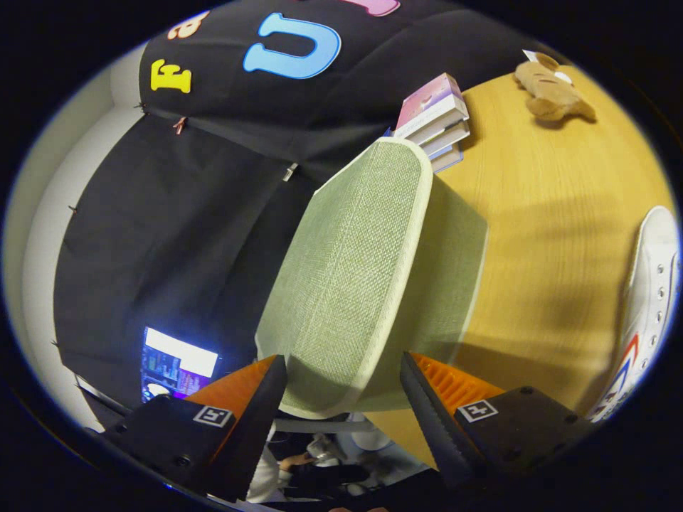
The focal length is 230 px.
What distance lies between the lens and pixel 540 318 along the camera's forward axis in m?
0.145

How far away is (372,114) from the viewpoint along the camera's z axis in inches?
27.31

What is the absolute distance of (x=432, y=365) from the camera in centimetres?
11.6

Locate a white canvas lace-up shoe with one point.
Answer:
[648, 306]

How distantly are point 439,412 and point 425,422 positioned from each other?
1.4cm

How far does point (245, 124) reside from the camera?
86.0 cm

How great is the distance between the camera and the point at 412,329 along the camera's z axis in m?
0.166

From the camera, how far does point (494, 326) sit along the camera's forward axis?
187mm

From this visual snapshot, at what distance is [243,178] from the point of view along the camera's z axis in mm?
994

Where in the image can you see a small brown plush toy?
(552, 89)

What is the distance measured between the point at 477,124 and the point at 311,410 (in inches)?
21.15

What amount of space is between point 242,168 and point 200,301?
740 mm

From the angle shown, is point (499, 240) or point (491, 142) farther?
point (491, 142)

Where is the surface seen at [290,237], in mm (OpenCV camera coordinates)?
(-237, -98, 1067)

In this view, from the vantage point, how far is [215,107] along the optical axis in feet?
2.432

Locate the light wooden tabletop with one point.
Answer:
(545,235)

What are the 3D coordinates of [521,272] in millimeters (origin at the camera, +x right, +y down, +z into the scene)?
(182, 16, 184)

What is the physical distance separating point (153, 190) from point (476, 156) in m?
1.257

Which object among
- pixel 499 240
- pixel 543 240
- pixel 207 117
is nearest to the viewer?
pixel 543 240

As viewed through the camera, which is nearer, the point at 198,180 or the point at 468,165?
the point at 468,165
